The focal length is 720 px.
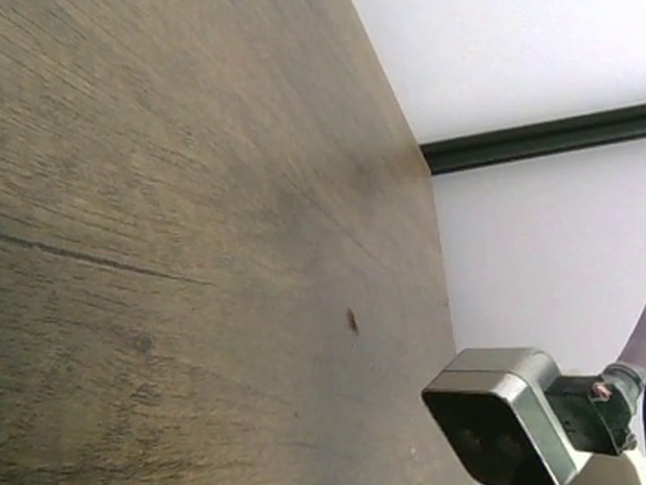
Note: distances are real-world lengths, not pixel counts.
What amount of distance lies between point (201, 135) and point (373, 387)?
175mm

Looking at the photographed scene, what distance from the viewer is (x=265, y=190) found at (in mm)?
222

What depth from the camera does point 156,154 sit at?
15.6 cm

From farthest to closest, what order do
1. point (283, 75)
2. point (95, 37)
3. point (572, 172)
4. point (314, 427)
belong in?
point (572, 172)
point (283, 75)
point (314, 427)
point (95, 37)

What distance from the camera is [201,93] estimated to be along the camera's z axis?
0.187 metres

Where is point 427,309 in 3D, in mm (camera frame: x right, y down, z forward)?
(83, 52, 554)

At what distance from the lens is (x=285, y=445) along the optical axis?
19.8 centimetres

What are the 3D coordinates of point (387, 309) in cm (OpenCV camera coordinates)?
(3.5, 3.6, 38.6)

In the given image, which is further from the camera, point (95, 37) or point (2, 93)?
point (95, 37)

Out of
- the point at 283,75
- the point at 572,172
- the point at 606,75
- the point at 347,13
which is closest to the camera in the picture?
the point at 283,75

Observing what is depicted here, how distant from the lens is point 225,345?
0.561 ft

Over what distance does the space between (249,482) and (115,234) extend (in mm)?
71

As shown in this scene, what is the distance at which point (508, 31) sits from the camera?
22.84 inches

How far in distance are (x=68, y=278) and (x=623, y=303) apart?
2.298ft

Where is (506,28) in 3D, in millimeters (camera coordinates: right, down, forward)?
(147, -171, 573)

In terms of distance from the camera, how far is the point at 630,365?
0.663 ft

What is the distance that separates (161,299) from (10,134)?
4.6 centimetres

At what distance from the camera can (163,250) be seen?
0.493 feet

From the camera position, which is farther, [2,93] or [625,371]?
[625,371]

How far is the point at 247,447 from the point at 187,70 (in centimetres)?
9.3

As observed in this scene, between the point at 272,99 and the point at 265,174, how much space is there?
0.034 m

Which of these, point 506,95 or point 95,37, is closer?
point 95,37

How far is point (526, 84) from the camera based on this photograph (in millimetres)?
677
